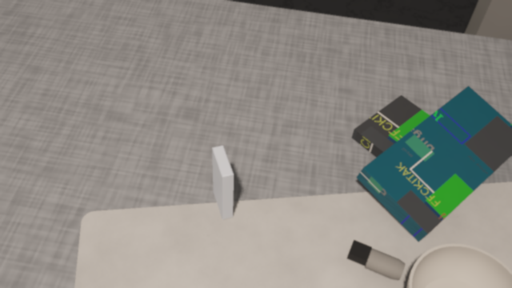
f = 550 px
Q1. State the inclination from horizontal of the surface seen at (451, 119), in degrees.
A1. 11°.

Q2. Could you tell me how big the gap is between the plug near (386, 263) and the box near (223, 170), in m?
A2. 0.109 metres.

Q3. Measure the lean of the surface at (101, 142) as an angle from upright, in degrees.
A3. 90°.

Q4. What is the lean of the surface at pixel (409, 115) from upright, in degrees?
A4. 90°.

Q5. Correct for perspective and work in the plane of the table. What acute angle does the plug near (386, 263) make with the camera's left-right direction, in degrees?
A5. 24°.

